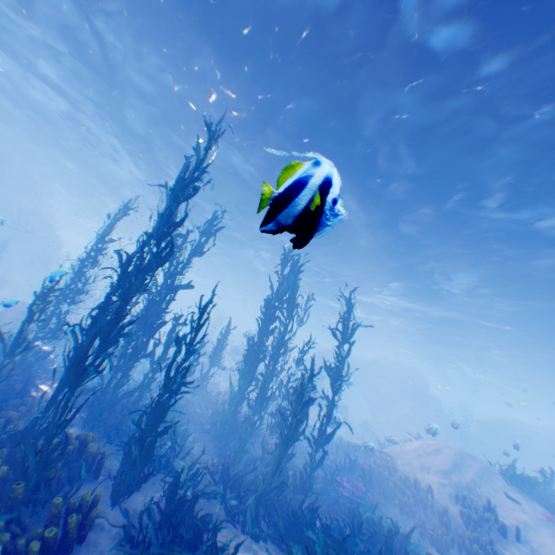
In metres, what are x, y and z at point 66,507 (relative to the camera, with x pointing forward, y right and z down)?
(4.68, -3.56, 3.88)

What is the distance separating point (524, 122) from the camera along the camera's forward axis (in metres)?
8.02

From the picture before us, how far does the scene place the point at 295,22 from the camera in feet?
25.8

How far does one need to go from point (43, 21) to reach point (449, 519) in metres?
24.3

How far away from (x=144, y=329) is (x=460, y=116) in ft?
38.1

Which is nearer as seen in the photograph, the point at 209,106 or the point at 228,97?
the point at 228,97

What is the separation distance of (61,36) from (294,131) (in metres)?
10.3

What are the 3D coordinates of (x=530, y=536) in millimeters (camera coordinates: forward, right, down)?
(9539, 8689, 8898)

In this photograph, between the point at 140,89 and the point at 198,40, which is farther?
the point at 140,89

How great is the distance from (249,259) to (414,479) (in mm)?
21983

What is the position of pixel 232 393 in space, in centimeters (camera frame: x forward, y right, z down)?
(983, -158, 410)

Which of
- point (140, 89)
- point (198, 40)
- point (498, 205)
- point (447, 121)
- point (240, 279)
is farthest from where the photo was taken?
point (240, 279)

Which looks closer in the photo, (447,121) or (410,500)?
(447,121)

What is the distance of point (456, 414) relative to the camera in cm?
4928

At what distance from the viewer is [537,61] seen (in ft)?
22.0

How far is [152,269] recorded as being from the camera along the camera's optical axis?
19.0 ft

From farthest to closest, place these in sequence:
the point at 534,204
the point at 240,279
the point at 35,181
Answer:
the point at 240,279 → the point at 35,181 → the point at 534,204

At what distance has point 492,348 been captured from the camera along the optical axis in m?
26.1

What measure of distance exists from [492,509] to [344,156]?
48.1ft

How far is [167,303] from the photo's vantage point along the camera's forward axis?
31.0ft

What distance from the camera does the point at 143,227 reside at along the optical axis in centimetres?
3256

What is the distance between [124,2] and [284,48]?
5608 mm

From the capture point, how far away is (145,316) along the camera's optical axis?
29.1 ft
